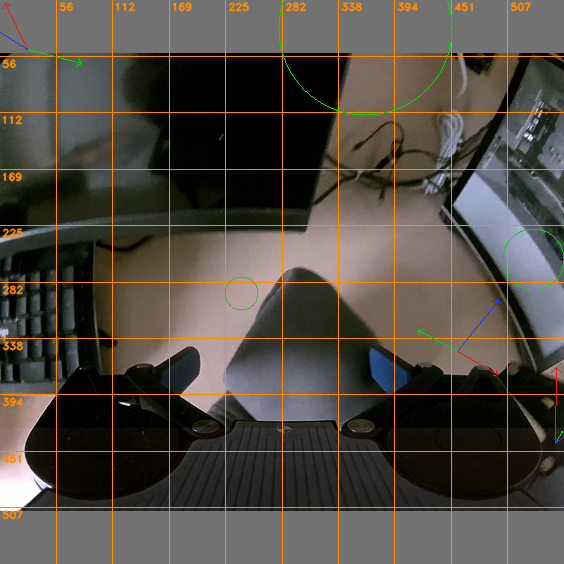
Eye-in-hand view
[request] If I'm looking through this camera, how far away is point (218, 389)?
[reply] 7.3 inches
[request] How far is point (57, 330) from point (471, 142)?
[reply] 24.4 inches
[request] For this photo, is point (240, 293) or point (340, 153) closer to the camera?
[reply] point (240, 293)
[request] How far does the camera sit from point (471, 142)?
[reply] 12.9 inches
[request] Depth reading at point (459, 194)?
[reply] 14.3 inches
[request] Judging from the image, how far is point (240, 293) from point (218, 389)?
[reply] 3.5 inches
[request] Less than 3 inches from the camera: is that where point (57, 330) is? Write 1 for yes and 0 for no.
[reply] 0
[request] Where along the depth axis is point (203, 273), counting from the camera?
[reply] 9.5 inches
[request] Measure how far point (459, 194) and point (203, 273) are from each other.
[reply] 17.1 inches
